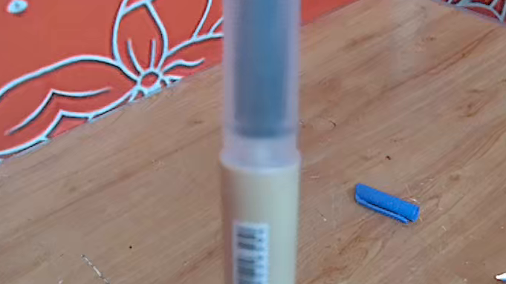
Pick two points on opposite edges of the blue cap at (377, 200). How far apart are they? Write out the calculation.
Physical size ~ 5.7 cm
Edge pixels: (354, 192), (419, 217)
Size in the image = sqrt((419 - 354)**2 + (217 - 192)**2) = 70 px
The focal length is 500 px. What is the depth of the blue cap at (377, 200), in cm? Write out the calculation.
Distance = focal length * physical size / size in the image = 500 * 5.7 / 70 = 40.7 cm
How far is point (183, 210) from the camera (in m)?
0.467
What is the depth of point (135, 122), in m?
0.583
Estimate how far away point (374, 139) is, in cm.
50.8
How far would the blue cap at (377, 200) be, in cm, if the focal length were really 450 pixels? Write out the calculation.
Distance = focal length * physical size / size in the image = 450 * 5.7 / 70 = 36.6 cm
